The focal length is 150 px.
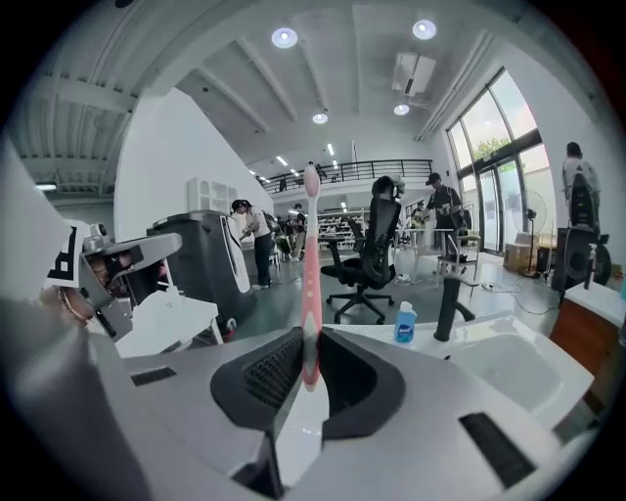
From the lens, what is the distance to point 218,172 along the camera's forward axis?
2370 millimetres

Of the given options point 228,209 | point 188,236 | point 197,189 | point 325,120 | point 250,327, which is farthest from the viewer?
point 325,120

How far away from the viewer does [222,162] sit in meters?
2.442

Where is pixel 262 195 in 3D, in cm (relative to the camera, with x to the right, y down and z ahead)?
(-151.1, -172.9, 400.7)

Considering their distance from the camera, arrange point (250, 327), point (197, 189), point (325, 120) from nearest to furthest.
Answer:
point (250, 327)
point (197, 189)
point (325, 120)

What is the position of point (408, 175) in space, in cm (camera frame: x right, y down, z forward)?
(376.8, -317.1, 494.2)

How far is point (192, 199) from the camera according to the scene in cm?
189.2

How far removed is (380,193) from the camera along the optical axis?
0.921 meters

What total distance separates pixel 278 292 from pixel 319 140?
6.645m

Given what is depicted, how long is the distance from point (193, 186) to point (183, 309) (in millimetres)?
2266

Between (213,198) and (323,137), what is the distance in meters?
5.673

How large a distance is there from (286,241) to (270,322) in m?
1.533

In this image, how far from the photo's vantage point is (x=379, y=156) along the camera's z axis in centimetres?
523.4

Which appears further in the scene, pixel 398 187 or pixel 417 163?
pixel 417 163

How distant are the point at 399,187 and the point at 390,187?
66 millimetres

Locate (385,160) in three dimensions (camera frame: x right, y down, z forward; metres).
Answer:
(2.859, -3.753, 5.012)

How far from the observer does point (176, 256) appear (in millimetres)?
878

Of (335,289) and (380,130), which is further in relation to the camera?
(380,130)

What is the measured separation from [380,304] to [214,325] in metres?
1.482

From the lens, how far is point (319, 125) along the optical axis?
500.6 centimetres

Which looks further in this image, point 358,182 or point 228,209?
point 358,182

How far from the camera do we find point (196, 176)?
1.892m

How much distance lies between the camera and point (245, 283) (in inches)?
55.77
